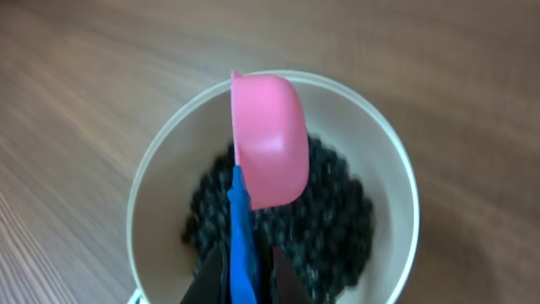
Q1. Which one's nearer, the spot at x=539, y=19 or the spot at x=420, y=274?
A1. the spot at x=420, y=274

Q2. I want to know how far the spot at x=535, y=8 is from the camera. Roughly is fine.
A2. about 29 centimeters

Q3. Give me the direct distance from the spot at x=317, y=115 to the spot at x=83, y=125. Roughly is fine.
A3. about 32 centimeters

Q4. Along the viewing direction, how far away is the spot at x=83, y=125? Roughly is fine.
A4. about 39 centimeters

